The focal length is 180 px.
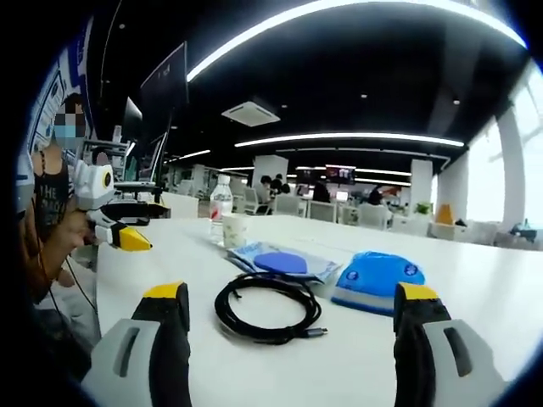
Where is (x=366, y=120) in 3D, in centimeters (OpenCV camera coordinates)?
(175.1, -193.3, 343.5)

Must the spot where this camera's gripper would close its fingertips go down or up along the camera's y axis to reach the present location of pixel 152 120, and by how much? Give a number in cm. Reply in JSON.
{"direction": "up", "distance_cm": 60.5}

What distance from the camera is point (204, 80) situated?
239.6cm

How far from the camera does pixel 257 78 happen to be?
8.209ft

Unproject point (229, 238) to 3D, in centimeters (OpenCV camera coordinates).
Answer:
(-13.4, 7.2, 39.6)

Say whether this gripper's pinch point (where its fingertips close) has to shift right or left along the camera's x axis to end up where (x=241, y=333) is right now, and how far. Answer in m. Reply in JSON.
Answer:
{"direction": "left", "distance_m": 0.055}

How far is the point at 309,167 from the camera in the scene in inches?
197.24

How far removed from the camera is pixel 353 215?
2977 mm

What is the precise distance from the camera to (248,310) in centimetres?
18.9

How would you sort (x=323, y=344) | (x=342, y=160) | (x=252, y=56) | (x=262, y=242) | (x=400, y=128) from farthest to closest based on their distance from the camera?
(x=342, y=160) → (x=400, y=128) → (x=252, y=56) → (x=262, y=242) → (x=323, y=344)

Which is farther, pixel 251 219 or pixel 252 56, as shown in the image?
pixel 252 56

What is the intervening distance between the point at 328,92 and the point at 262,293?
3.48 m

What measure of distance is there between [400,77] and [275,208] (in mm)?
3322

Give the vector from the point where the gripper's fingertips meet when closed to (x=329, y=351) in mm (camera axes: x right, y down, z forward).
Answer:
(29, 83, 1)

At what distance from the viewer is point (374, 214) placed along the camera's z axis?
9.109 feet

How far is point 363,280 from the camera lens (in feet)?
0.72

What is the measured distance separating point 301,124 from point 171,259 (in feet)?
14.14

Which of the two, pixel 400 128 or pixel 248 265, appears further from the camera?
pixel 400 128

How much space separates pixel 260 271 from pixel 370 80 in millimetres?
3259

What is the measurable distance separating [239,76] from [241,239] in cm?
316.4

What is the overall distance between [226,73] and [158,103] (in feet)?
7.79

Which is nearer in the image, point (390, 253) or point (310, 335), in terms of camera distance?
point (310, 335)

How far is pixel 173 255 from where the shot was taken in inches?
11.97

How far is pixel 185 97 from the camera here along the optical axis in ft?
2.06

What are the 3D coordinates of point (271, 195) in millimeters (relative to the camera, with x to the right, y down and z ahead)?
(-332, -235, 3598)

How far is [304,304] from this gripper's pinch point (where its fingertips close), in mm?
117

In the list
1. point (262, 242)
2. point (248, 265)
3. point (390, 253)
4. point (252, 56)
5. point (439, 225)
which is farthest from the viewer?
point (439, 225)
